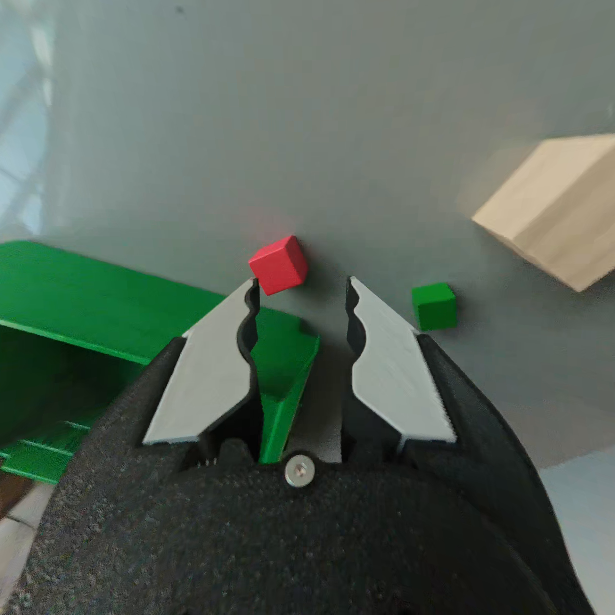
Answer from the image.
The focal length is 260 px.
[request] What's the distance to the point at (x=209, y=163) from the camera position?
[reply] 181 millimetres
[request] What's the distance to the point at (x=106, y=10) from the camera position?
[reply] 148 millimetres
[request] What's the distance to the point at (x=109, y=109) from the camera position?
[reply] 173 millimetres
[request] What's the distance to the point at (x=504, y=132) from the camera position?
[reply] 148 millimetres
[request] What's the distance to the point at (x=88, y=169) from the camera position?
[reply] 195 millimetres
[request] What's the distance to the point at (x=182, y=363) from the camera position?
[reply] 82 millimetres
